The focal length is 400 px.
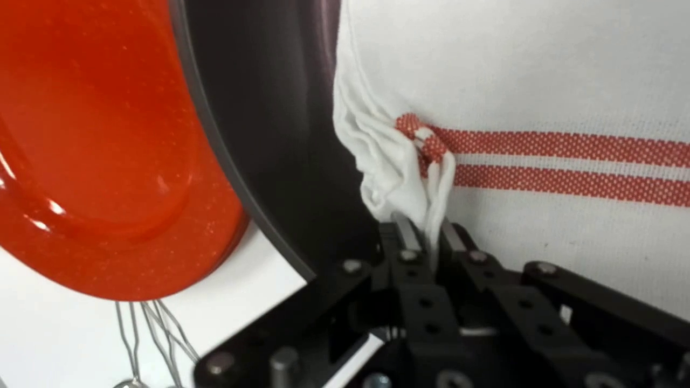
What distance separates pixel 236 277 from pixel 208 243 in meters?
0.055

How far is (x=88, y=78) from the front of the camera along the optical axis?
23.0 centimetres

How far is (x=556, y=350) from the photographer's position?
8.2 centimetres

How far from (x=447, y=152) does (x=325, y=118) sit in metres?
0.070

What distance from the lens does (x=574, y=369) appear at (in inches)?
2.98

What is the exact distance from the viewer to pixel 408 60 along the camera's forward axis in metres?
0.171

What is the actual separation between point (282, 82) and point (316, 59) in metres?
0.021

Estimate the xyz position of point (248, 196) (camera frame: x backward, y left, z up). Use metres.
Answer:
(-0.176, 0.043, -0.001)

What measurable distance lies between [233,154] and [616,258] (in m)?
0.167

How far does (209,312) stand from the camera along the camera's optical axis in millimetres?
296

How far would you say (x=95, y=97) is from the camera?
0.233 metres

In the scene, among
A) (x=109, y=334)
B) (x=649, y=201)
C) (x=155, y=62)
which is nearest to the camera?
(x=649, y=201)

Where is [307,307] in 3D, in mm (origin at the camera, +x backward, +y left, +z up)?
(-101, 10, -29)

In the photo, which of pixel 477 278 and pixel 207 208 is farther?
pixel 207 208

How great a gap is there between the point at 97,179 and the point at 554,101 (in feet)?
0.858

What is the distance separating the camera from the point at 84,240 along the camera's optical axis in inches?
10.29

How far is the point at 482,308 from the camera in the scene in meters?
0.113

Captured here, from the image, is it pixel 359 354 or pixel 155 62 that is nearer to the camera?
pixel 155 62

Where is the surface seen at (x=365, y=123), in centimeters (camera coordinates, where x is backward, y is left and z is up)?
(-16.7, -0.8, 3.1)

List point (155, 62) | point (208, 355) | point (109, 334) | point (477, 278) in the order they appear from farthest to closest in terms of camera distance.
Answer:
1. point (109, 334)
2. point (155, 62)
3. point (477, 278)
4. point (208, 355)

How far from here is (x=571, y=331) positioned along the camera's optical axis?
0.295 feet

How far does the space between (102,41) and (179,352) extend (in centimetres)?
24.0

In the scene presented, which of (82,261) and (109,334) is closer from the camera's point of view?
(82,261)
